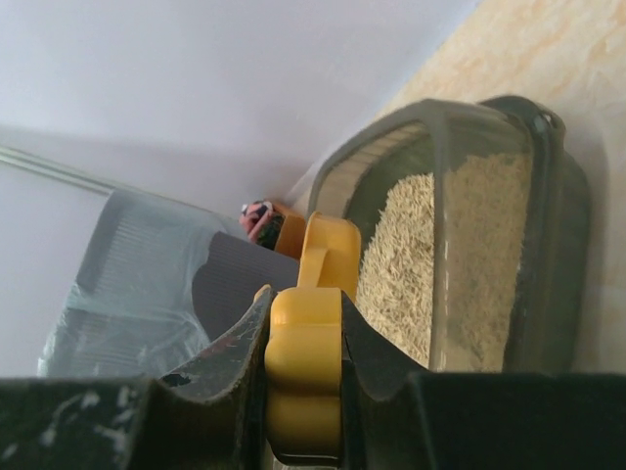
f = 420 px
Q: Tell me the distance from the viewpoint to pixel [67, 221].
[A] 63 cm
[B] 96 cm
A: B
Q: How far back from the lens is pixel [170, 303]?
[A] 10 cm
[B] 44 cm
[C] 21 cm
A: B
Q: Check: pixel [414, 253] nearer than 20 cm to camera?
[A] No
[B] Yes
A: A
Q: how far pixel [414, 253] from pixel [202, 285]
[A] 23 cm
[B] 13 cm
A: A
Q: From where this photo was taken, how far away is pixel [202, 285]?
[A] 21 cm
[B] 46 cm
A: B
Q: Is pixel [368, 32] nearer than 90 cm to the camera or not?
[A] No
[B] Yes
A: B
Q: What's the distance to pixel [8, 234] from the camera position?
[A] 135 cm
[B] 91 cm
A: B
